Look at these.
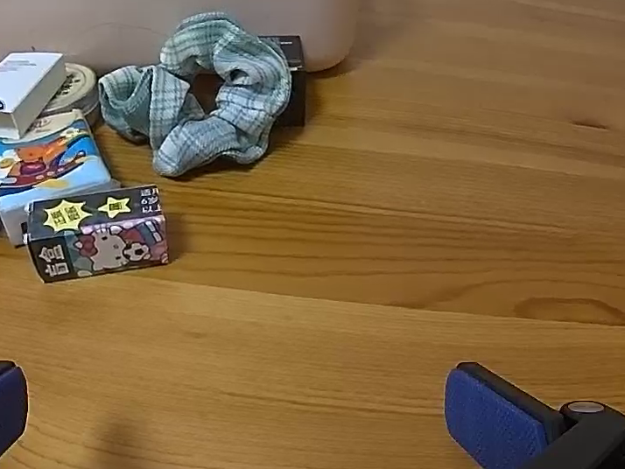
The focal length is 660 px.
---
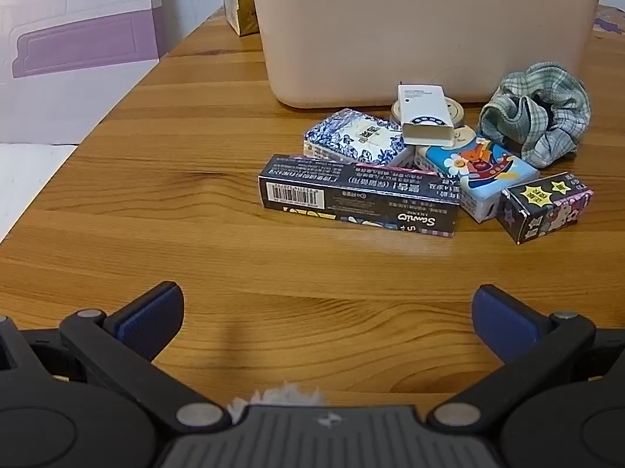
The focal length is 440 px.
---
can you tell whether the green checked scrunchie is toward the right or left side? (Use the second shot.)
right
